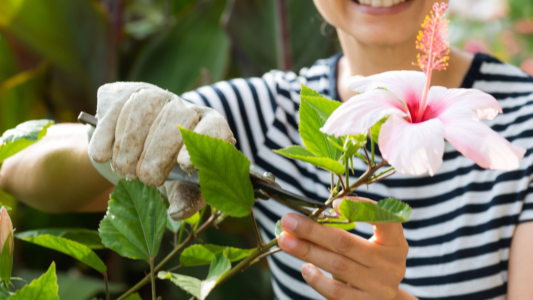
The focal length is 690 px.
**Question:** Planning a pinch grasp on the hibiscus flower at (x=425, y=114): how wide is it? Give it in mm.
**Answer:** 118 millimetres

**Question:** I'm curious how long the green leaf at (x=221, y=173) is. Give it in mm.
**Answer:** 77 millimetres

**Question:** How long is the pruning shears at (x=257, y=177), as best you can tell? Give it in mm.
**Answer:** 198 millimetres

**Question:** How far is the hibiscus flower at (x=425, y=114) away from the pruning shears at (x=257, y=177)? Give it in mm.
**Answer:** 126 millimetres

